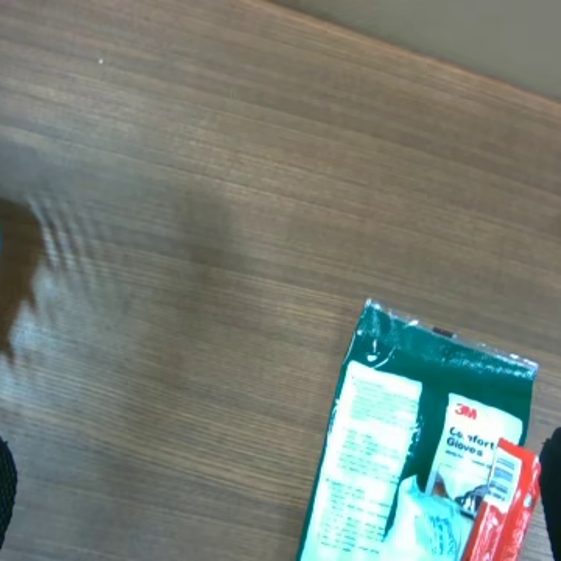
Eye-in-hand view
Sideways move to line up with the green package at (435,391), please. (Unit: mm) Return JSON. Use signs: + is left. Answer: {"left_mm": -106}
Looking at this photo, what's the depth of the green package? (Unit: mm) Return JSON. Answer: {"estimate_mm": 342}
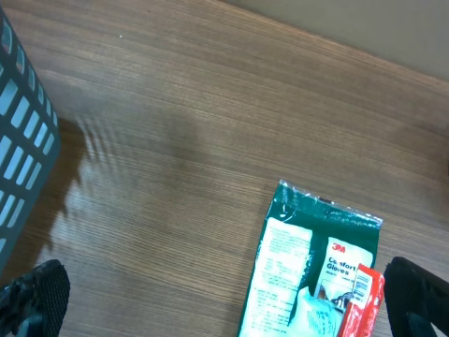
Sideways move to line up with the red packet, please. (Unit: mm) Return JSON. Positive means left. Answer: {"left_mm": -155}
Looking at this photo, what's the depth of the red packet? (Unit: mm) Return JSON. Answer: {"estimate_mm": 332}
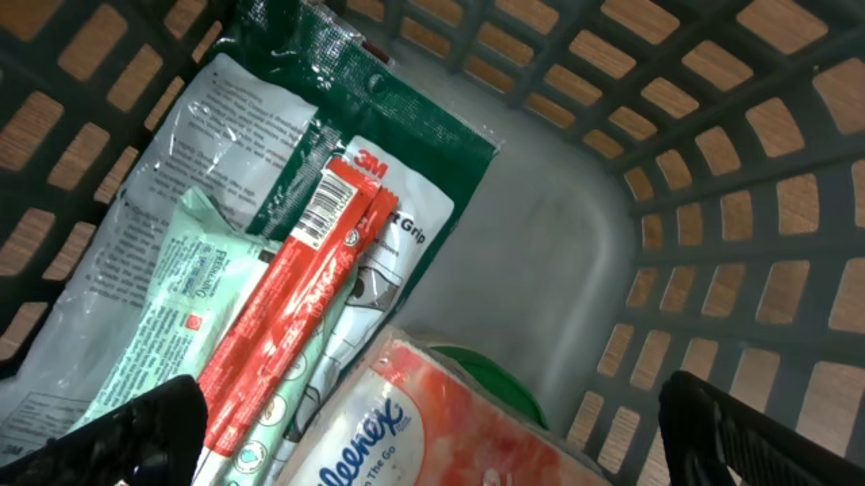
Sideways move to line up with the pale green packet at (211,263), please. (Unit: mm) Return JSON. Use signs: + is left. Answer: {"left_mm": 86}
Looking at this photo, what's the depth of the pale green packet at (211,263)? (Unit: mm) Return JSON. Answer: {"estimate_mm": 171}
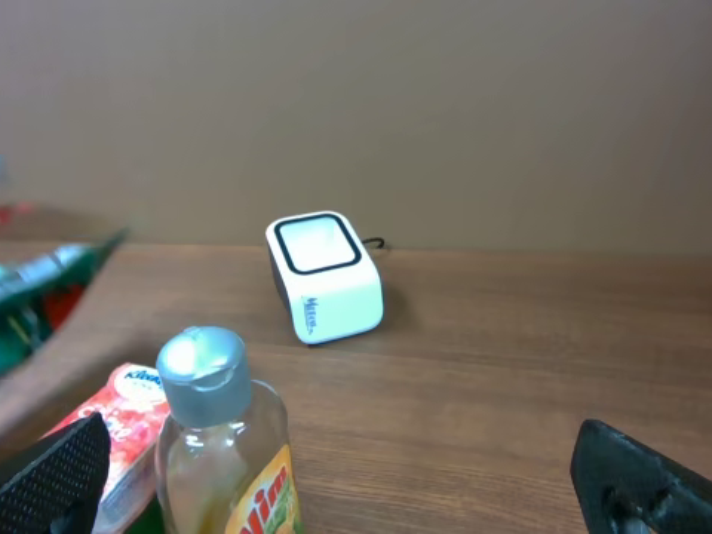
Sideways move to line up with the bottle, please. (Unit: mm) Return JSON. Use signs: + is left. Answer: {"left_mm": 43}
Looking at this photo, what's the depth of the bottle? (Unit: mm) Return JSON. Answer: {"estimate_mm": 174}
